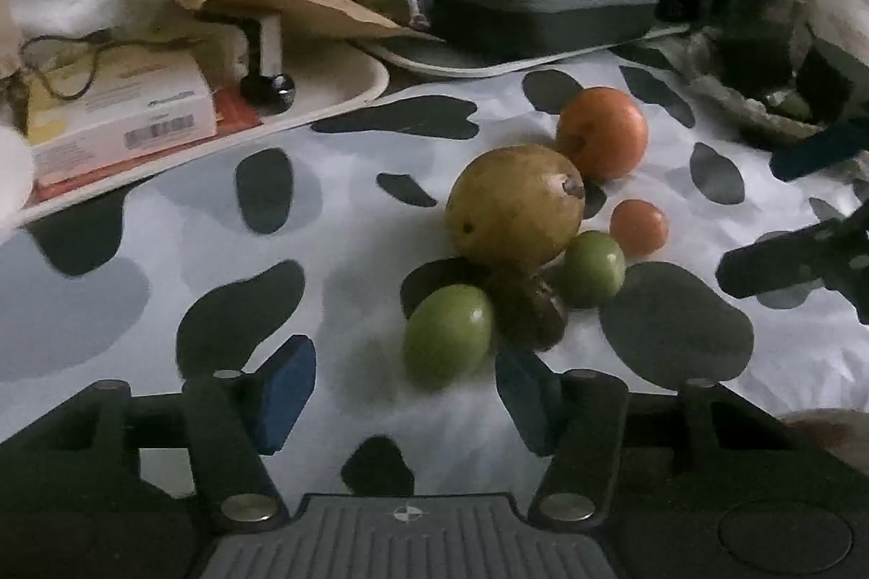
Q: Were the small orange at pixel (600, 133) exchanged with an item placed at the very middle of the picture, in which direction, left or right, would the item be carried?
A: right
Q: If the green fruit at pixel (448, 329) should be pushed away from the small orange at pixel (600, 133), do the fingers go on its right or left side in the camera image?
A: right
Q: Measuring distance in pixels from the image's bottom edge, which of the big brown-yellow fruit at pixel (516, 202) or the green fruit at pixel (448, 329) is closer?
A: the green fruit
